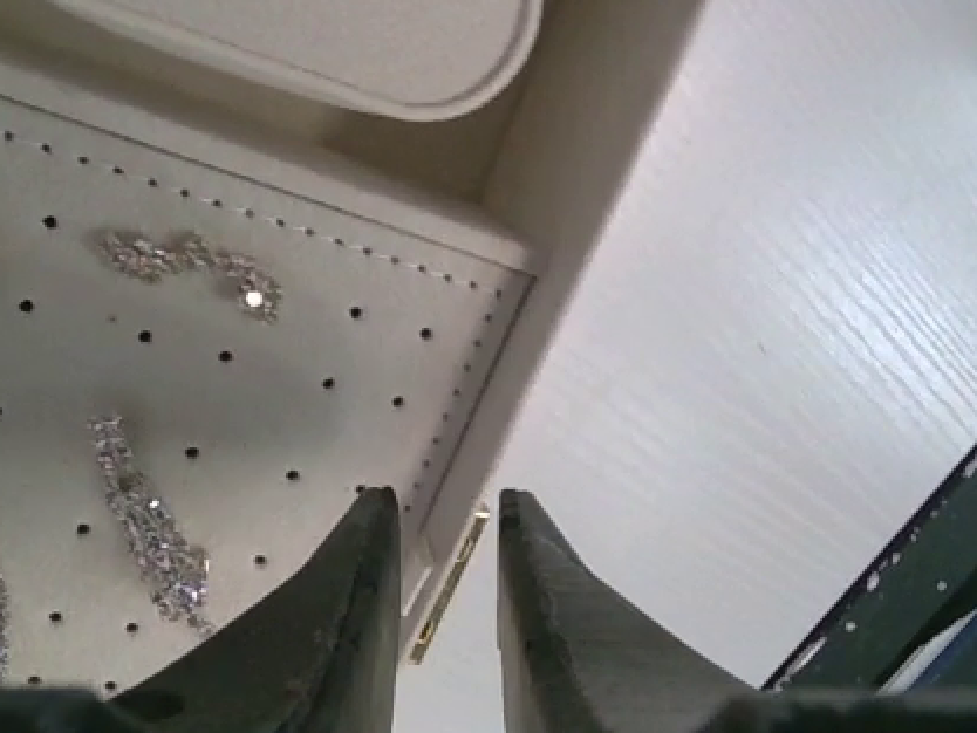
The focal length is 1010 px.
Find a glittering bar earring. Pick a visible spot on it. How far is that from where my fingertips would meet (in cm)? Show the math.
Where the fingertips would meet: at (447, 508), depth: about 14.9 cm
Glittering bar earring: at (139, 256), depth: about 13.8 cm
Forward = object depth - fingertip depth = 13.8 - 14.9 = -1.1 cm
Right of the fingertips: about -4.2 cm
Down from the fingertips: about -3.6 cm
Distance = sqrt(forward^2 + right^2 + down^2) = sqrt((-1.1)^2 + (-4.2)^2 + (-3.6)^2) = 5.6 cm
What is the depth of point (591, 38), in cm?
15.2
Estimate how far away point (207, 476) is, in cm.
15.7
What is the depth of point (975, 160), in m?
0.283
